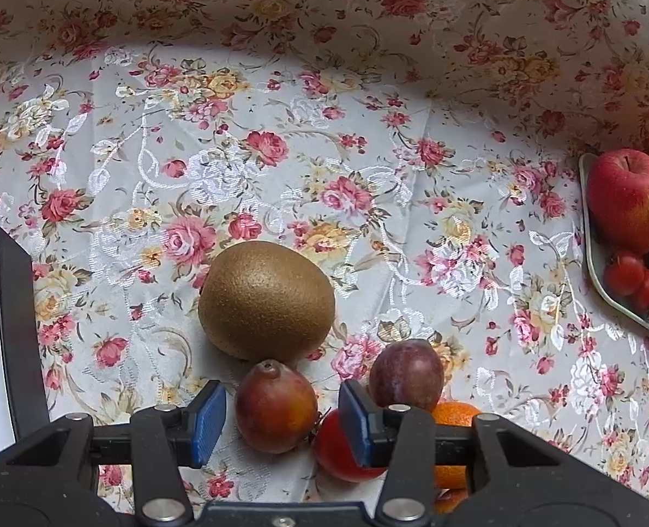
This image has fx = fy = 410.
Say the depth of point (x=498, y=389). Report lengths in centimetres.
Its depth is about 19.7 cm.
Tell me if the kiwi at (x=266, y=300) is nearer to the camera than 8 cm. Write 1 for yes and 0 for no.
0
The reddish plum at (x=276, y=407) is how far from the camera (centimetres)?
It's roughly 14.4 cm from the lens.
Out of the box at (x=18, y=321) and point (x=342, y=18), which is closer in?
I'd say the box at (x=18, y=321).
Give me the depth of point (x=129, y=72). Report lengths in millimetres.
It's 230 mm away.
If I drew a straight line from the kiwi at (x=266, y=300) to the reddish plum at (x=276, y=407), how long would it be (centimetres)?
I'd say 4.0 cm.
